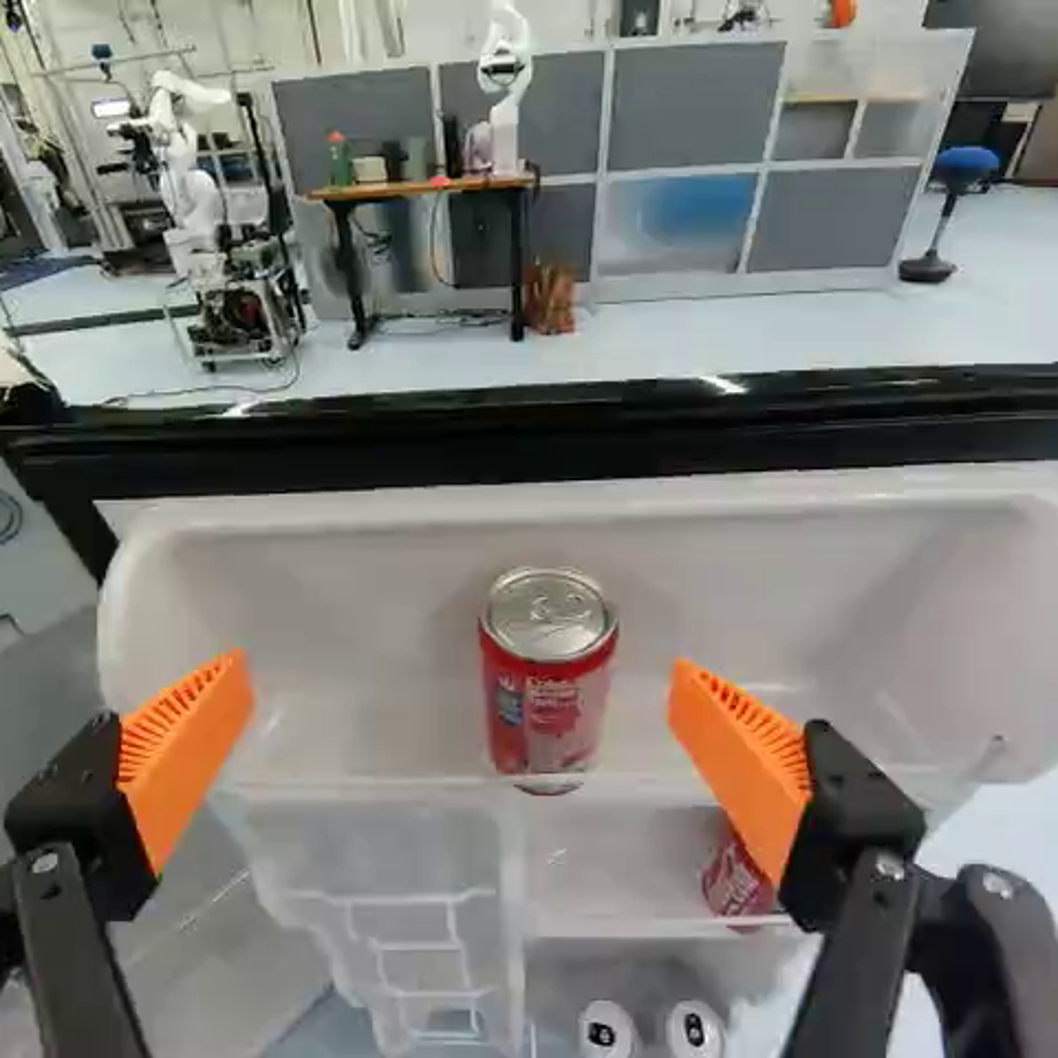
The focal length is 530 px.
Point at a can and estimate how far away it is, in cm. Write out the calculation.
Location: (545, 622)
Edge pixels: (483, 671), (609, 671)
Apparent span = 609 − 483 = 126 px
True span ≈ 4.9 cm
Depth = focal length × true span / apparent span = 530 × 4.9 / 126 = 20.6 cm
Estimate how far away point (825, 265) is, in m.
2.887
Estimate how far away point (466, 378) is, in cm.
235.6
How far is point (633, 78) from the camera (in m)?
2.421
